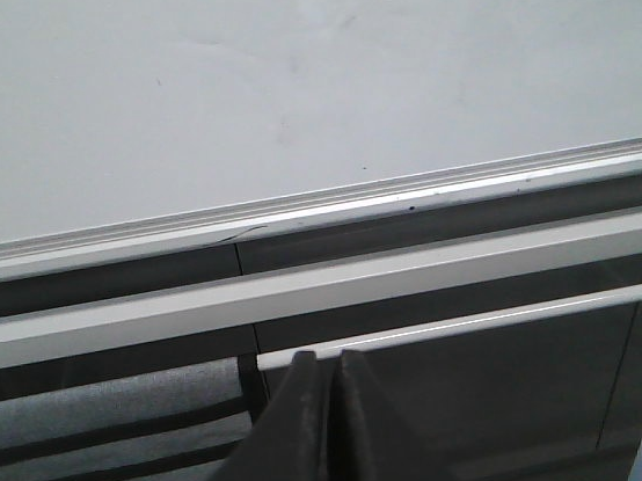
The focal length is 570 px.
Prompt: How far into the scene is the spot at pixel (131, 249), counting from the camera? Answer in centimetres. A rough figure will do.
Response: 28

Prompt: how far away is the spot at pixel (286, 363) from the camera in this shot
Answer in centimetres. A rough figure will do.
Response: 35

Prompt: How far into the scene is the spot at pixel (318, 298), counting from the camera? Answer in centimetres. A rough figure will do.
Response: 31

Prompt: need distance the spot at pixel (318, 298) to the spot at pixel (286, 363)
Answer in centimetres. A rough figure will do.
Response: 6

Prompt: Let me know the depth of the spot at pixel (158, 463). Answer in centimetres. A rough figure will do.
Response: 37

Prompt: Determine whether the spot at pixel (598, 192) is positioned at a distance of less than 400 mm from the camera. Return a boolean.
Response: True

